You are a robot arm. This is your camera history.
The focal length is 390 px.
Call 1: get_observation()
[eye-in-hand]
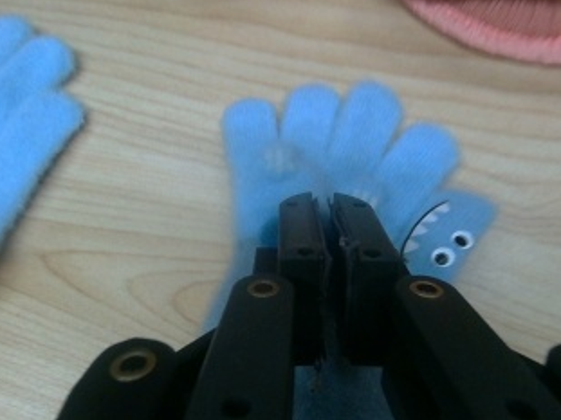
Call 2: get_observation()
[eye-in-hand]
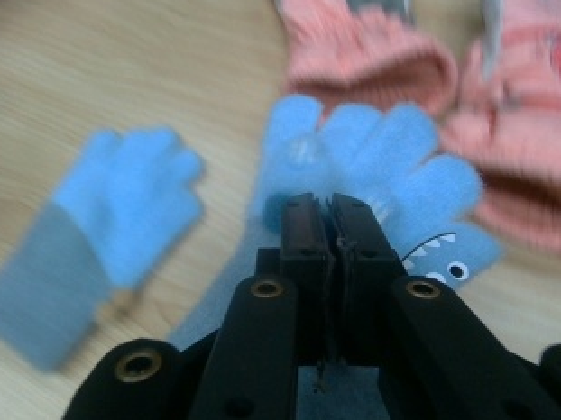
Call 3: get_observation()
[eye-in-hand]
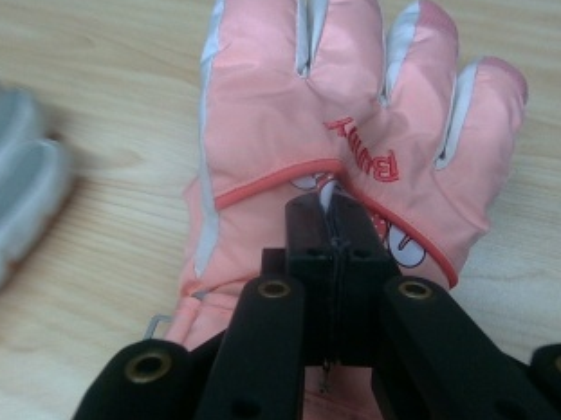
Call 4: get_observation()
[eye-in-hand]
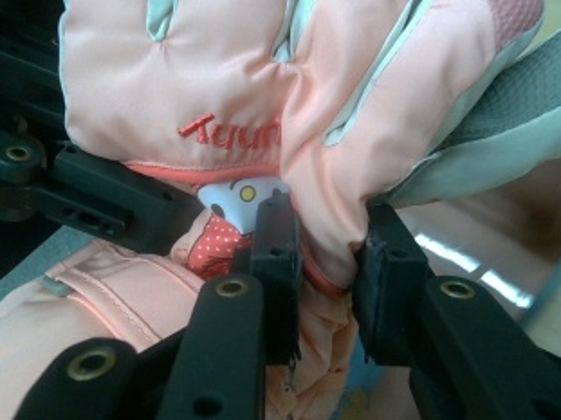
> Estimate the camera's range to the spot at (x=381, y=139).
79 mm
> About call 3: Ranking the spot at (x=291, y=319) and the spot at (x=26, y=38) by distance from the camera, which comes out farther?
The spot at (x=26, y=38)
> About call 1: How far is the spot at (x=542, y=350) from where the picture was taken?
106 mm
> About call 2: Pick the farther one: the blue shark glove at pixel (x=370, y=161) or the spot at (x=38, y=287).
The spot at (x=38, y=287)
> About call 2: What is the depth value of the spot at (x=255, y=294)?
71 mm
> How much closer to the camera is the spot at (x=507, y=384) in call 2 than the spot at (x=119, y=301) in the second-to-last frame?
114 mm
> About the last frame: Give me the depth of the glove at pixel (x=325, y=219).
88 mm
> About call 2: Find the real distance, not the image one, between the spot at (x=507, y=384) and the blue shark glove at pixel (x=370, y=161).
71 mm
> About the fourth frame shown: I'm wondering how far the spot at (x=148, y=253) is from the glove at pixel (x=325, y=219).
47 mm
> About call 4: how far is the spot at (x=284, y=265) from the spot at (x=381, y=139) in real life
32 mm
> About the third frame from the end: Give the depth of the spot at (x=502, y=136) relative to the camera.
179 mm
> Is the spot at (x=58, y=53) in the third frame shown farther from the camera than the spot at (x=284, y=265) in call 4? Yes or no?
Yes
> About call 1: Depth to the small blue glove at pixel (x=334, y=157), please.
110 mm
